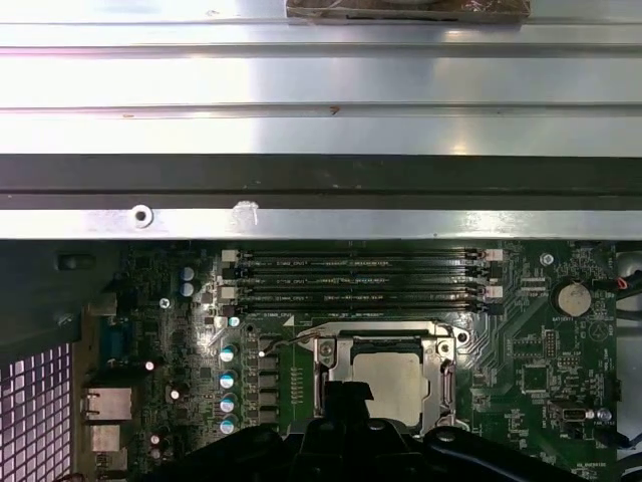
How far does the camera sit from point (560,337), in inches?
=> 9.5 inches
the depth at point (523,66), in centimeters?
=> 26.9 centimeters
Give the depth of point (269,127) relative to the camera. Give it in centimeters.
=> 27.0 centimeters
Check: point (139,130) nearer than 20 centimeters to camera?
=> no
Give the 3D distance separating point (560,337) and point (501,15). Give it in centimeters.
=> 21.2 centimeters
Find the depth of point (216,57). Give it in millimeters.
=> 267 millimeters
